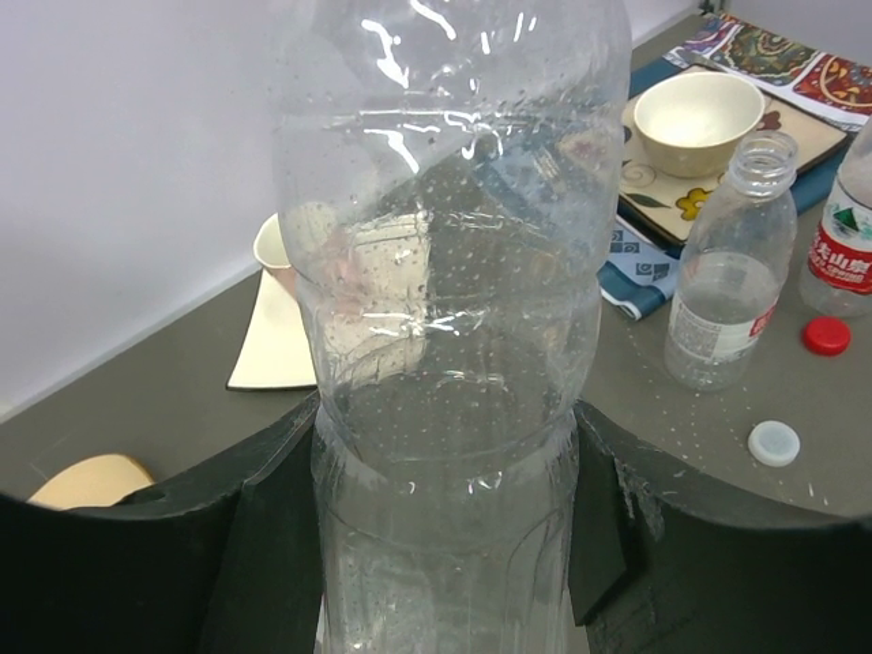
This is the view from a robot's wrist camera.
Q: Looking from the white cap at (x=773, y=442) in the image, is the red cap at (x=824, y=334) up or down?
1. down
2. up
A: 2
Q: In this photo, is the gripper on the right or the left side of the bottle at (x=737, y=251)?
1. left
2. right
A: 1
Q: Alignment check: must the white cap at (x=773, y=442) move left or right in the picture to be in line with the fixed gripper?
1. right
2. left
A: 2
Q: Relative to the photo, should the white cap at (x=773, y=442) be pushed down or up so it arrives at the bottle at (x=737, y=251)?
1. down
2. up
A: 2
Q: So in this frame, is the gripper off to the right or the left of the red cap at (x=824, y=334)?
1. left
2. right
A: 1
